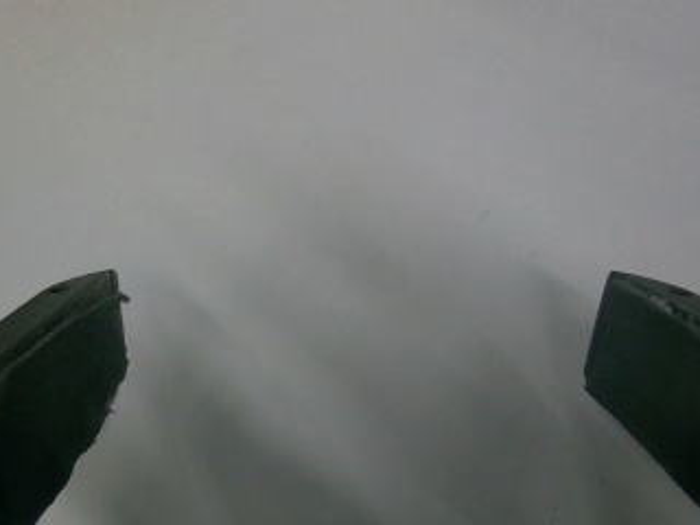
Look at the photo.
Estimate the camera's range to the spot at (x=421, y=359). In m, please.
0.117
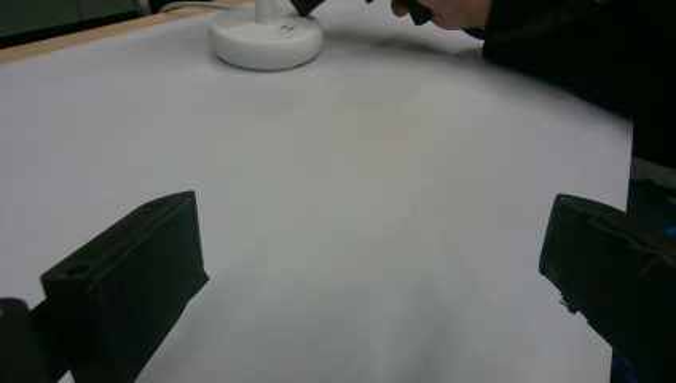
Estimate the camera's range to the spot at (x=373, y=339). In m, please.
0.155
